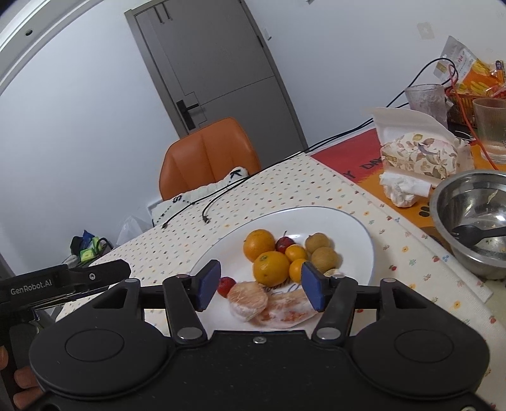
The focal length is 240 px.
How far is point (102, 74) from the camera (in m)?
1.29
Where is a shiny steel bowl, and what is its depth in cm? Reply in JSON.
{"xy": [461, 199], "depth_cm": 18.6}
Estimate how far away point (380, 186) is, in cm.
33.8
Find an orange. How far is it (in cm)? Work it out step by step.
Pixel: (271, 267)
Opposite edges: (253, 269), (289, 269)
Size in pixels = 289 - 253 = 36 px
Actual size ≈ 3.8 cm
Depth = focal length · actual size / size in pixels = 240 · 3.8 / 36 = 25.3 cm
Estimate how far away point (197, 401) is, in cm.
3.4
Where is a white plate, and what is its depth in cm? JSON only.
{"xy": [352, 240], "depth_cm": 22.6}
